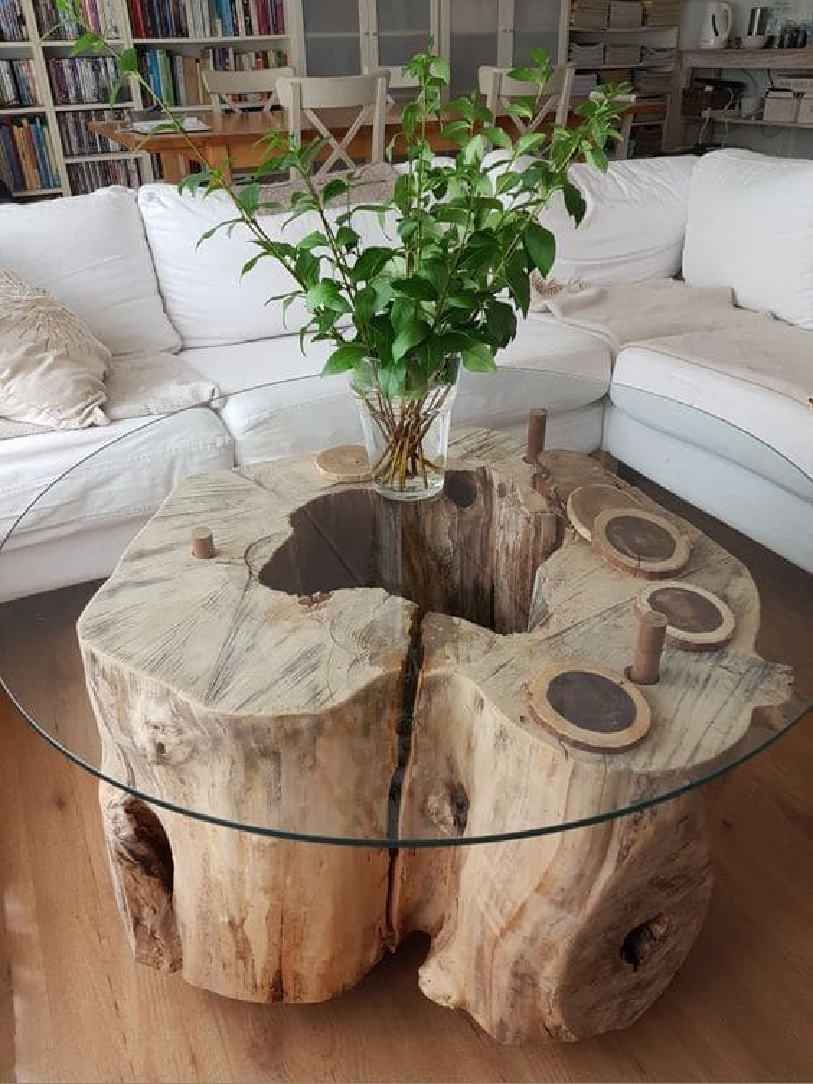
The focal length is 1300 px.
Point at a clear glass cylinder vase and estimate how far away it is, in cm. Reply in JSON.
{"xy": [407, 433], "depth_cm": 163.0}
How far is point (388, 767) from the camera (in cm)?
137.2
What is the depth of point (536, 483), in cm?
170.9
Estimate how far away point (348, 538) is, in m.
1.645
